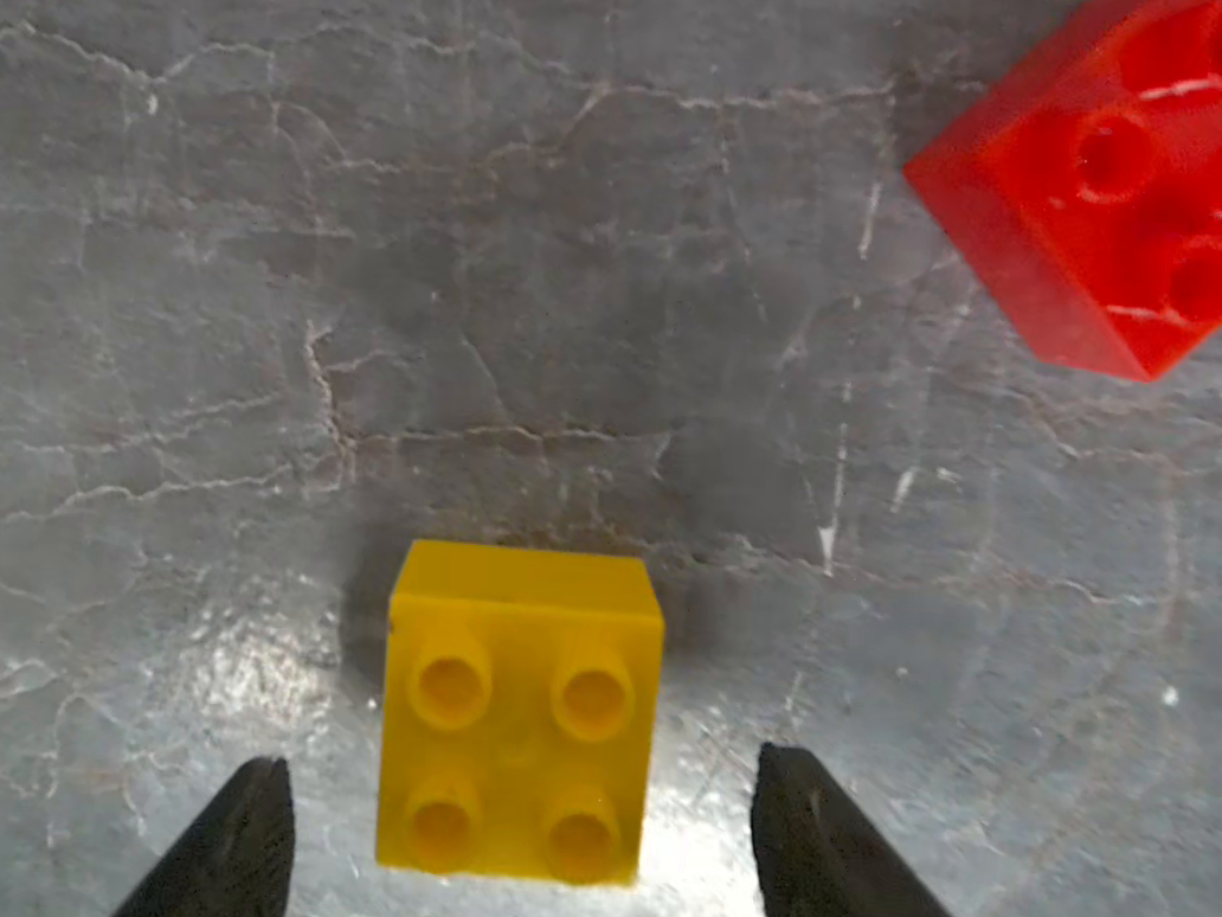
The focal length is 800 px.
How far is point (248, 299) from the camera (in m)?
0.106
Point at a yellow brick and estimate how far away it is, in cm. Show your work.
Position in the image: (521, 674)
Edge pixels: (384, 701), (651, 725)
Size in pixels = sqrt((651 - 384)^2 + (725 - 701)^2) = 268 px
Physical size ≈ 3.1 cm
Depth = focal length * physical size / size in pixels = 800 * 3.1 / 268 = 9.3 cm
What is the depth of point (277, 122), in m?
0.104
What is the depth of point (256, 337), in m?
0.107
